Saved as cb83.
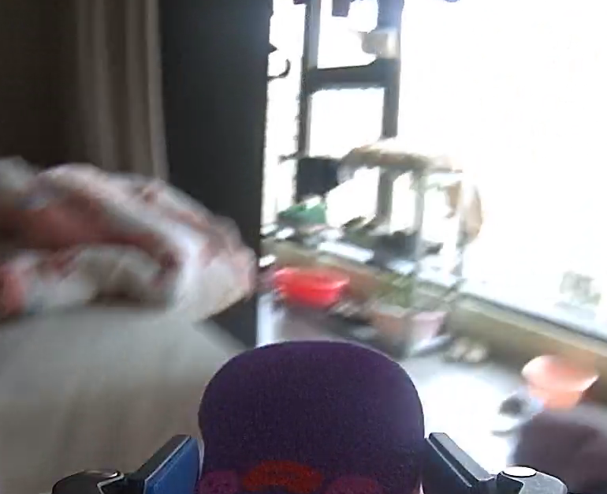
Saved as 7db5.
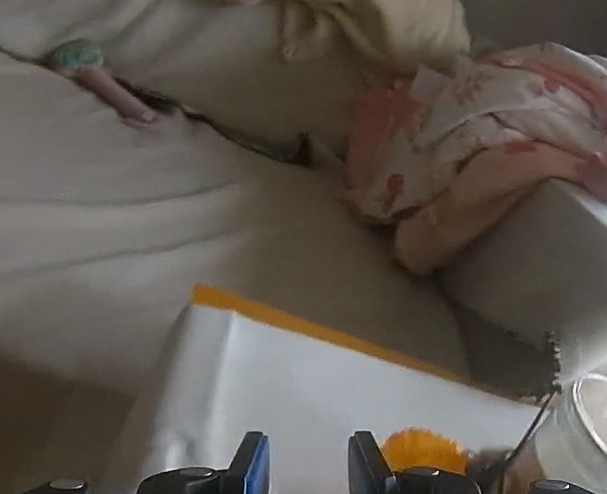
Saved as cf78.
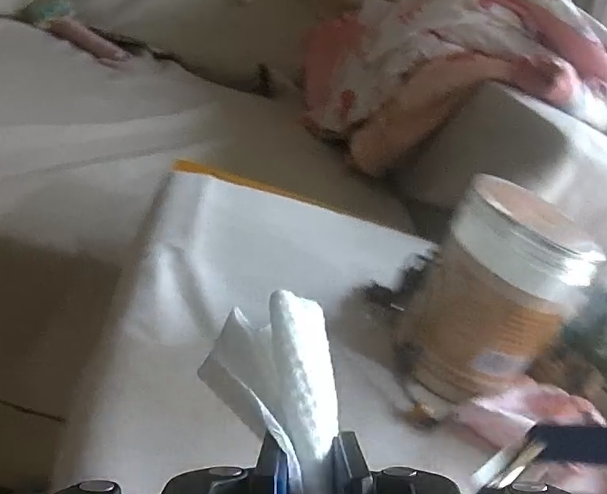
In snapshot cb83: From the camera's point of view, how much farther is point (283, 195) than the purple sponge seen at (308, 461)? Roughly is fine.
Roughly 3.0 m.
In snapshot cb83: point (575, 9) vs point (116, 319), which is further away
Point (575, 9).
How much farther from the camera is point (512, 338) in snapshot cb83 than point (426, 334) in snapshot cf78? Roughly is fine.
2.0 m.
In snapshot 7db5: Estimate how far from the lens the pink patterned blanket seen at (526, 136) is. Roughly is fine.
Roughly 0.6 m.
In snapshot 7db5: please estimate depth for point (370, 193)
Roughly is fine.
Roughly 0.8 m.
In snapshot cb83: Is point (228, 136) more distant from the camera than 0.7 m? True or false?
True.
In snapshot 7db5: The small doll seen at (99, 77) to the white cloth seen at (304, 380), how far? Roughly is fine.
Roughly 0.7 m.
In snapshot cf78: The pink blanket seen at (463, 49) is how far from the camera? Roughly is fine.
Roughly 0.7 m.
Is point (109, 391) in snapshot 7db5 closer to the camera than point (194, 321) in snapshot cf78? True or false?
False.
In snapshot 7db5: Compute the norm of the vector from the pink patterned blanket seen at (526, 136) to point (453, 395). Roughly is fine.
Roughly 0.4 m.
